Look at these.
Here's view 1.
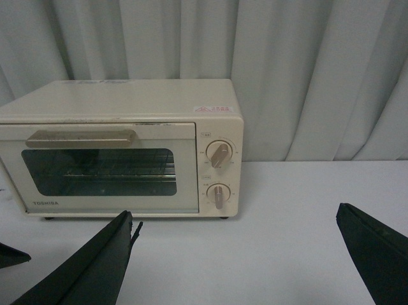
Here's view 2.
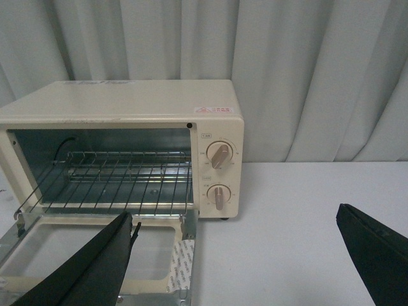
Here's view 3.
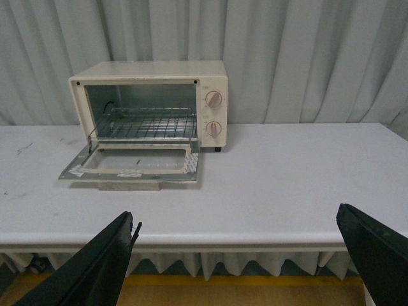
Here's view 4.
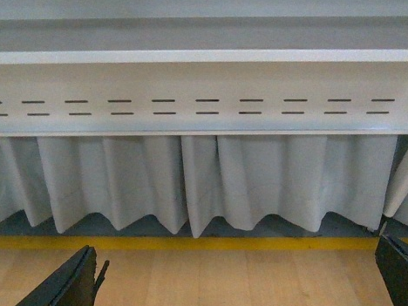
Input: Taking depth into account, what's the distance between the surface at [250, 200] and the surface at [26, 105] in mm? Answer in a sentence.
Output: The actual distance between the surface at [250, 200] and the surface at [26, 105] is close to 570 mm.
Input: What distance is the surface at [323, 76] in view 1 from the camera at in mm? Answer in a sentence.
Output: The camera sees the surface at [323, 76] in view 1 at a depth of 472 mm.
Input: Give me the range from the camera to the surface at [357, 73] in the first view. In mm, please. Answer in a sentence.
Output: The estimated depth of the surface at [357, 73] in the first view from the camera is 463 mm.
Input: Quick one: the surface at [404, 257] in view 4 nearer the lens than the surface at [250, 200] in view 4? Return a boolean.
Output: True
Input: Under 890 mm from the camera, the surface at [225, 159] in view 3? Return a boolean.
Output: True
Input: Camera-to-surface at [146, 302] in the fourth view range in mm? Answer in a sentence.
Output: The camera sees the surface at [146, 302] in the fourth view at a depth of 771 mm.
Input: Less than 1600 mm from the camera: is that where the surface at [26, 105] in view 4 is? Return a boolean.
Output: True
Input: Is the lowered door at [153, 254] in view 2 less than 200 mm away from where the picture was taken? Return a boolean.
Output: False
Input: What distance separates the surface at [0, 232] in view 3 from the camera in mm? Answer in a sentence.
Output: The surface at [0, 232] in view 3 lies at roughly 440 mm from the camera.
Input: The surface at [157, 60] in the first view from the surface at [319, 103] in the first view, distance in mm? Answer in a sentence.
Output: The Euclidean distance from the surface at [157, 60] in the first view to the surface at [319, 103] in the first view measures 332 mm.
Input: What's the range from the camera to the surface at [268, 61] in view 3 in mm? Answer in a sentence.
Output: Relative to the camera, the surface at [268, 61] in view 3 sits at a depth of 709 mm.
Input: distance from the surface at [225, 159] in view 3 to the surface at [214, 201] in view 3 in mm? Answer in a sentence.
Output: The estimated distance from the surface at [214, 201] in view 3 to the surface at [225, 159] in view 3 is 168 mm.
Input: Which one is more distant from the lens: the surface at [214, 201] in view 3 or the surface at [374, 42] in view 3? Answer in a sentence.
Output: Between the surface at [214, 201] in view 3 and the surface at [374, 42] in view 3, the object deeper in the scene is the surface at [374, 42] in view 3.
